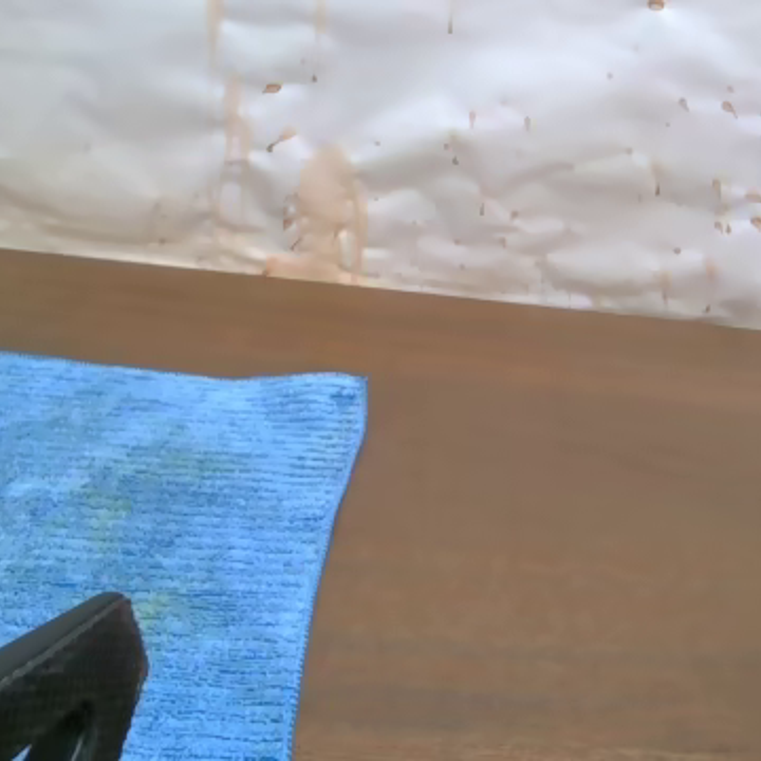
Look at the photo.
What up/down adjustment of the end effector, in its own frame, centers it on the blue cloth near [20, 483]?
The gripper should go 12.7 cm down.

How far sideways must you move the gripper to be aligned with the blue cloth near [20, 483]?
It's 23.5 cm to the left.

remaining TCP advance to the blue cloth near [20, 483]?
Around 20.2 cm forward.

